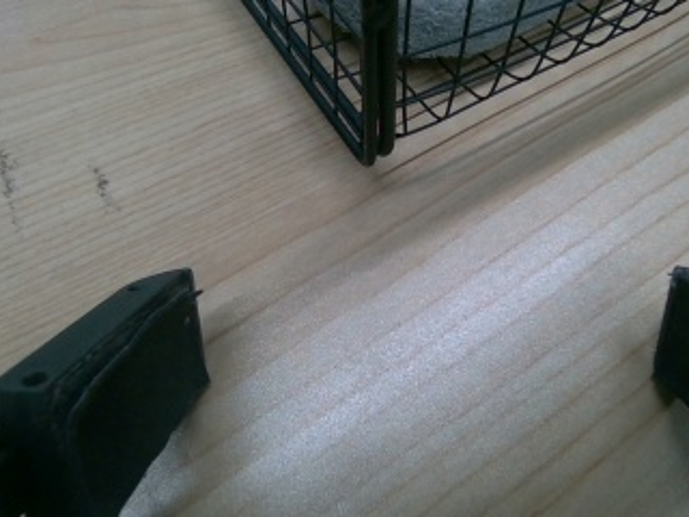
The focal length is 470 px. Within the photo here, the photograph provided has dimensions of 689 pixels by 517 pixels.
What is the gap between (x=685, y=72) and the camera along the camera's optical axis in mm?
129

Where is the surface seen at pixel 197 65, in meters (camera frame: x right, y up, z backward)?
(-0.044, 0.058, -0.143)

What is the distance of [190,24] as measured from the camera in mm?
151

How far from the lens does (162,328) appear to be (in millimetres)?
75

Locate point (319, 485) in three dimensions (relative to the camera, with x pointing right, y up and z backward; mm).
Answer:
(-5, -43, -89)

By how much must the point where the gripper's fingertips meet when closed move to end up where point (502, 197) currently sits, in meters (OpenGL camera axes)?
(0.022, 0.023, -0.002)

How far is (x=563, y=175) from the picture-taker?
4.59 inches

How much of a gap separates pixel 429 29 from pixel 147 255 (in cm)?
9.7

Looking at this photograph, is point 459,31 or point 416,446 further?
point 459,31

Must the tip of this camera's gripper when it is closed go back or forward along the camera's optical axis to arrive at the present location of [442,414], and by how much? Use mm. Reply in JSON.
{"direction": "back", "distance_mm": 19}

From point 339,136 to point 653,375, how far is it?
0.309ft

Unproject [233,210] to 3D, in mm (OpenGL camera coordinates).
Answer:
(-27, 12, -119)

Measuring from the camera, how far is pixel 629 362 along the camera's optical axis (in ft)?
0.309

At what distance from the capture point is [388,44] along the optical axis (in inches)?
3.31

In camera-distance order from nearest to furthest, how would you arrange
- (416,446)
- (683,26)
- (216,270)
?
(416,446) → (216,270) → (683,26)

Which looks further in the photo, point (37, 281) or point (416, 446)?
point (37, 281)

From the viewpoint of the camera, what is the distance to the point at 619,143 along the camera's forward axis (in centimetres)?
12.0

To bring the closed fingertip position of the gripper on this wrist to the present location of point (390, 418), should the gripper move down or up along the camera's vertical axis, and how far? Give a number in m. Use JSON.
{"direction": "down", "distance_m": 0.025}

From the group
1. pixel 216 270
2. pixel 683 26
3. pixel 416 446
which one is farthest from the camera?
pixel 683 26

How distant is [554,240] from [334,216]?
0.175ft

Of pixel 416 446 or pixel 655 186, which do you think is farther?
pixel 655 186

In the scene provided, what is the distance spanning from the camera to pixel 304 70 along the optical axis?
136mm

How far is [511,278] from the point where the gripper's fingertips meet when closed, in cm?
2.2

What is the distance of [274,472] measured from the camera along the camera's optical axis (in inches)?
3.58

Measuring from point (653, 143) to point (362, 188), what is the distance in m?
0.079

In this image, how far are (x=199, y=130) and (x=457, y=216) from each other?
74 millimetres

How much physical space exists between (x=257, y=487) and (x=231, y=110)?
97 millimetres
